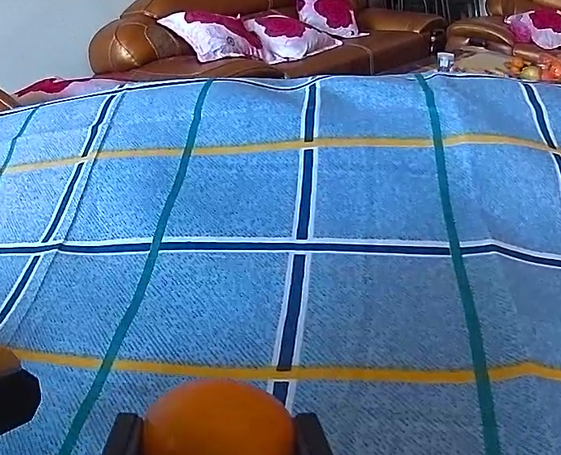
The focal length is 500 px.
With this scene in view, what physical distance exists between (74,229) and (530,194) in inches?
10.66

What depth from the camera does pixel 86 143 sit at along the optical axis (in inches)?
13.28

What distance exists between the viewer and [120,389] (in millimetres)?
188

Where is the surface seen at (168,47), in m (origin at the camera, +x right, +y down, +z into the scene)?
(-0.510, -0.881, 2.235)

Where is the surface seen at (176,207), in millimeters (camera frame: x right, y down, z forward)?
(-60, -12, 283)

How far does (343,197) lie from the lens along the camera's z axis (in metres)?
0.28

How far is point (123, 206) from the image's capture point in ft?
0.95

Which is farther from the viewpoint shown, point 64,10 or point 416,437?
point 64,10

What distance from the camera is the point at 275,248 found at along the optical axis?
0.25 m

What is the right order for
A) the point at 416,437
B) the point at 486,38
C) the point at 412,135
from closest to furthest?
the point at 416,437
the point at 412,135
the point at 486,38

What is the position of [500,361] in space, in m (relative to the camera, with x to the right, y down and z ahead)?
(0.090, 0.050, 0.180)

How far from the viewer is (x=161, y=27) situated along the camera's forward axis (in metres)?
2.26

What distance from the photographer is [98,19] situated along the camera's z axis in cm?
236.9

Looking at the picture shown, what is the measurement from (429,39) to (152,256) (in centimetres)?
319.4

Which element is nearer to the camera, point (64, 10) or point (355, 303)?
point (355, 303)

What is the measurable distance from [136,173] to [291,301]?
0.475 ft

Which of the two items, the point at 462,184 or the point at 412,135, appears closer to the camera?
the point at 462,184

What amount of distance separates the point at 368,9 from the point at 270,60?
1428 mm

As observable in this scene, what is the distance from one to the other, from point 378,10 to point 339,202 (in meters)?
3.37

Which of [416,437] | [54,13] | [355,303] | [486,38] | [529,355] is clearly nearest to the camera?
[416,437]

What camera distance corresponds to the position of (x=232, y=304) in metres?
0.23

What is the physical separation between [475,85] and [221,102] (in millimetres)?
175

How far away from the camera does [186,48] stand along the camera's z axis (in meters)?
2.27
